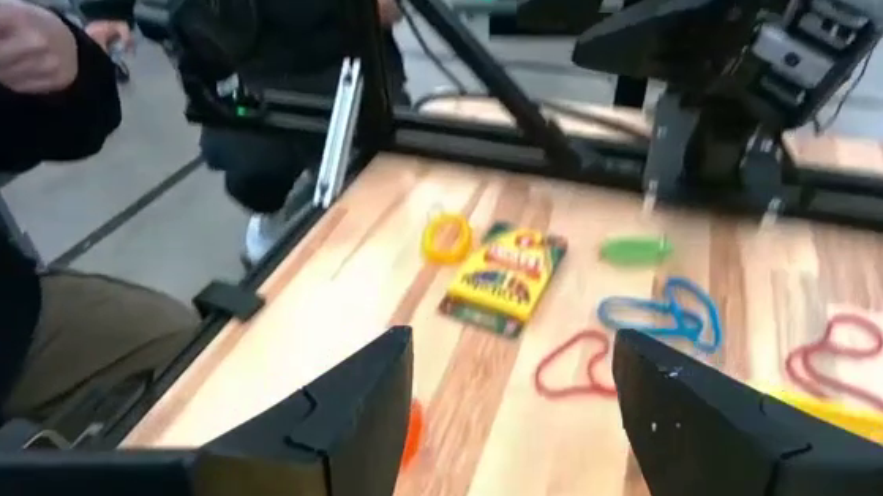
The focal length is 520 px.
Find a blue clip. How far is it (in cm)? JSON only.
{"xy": [684, 329], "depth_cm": 38.7}
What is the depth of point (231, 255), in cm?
173.4
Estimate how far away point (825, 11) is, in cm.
20.4
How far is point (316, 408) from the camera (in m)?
0.069
